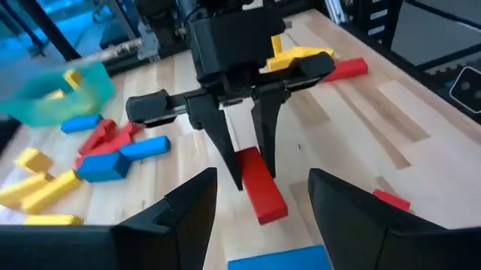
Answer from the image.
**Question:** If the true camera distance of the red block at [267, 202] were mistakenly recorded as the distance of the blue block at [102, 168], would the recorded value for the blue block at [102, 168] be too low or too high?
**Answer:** too low

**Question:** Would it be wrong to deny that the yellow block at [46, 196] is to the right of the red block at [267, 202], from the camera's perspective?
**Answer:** no

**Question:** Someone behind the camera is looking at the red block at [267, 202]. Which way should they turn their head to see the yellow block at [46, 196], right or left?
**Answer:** left

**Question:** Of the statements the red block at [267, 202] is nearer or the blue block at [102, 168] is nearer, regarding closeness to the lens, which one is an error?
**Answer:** the blue block is nearer

